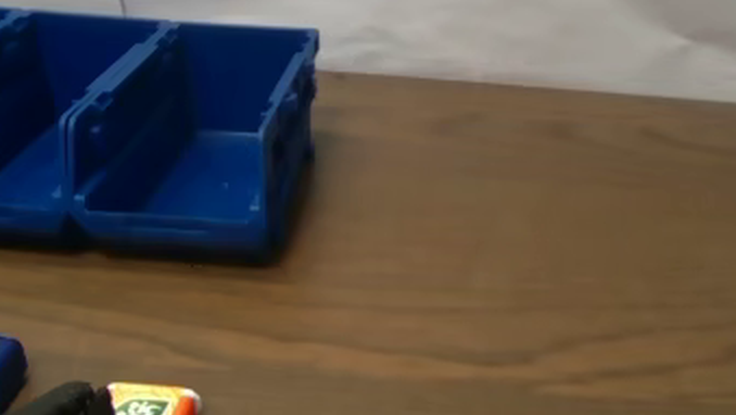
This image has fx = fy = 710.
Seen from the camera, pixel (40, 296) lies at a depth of thirty-seven centimetres.
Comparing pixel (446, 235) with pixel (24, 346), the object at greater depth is pixel (446, 235).
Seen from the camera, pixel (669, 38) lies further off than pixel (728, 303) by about eighteen centimetres.
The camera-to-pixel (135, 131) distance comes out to forty-two centimetres.
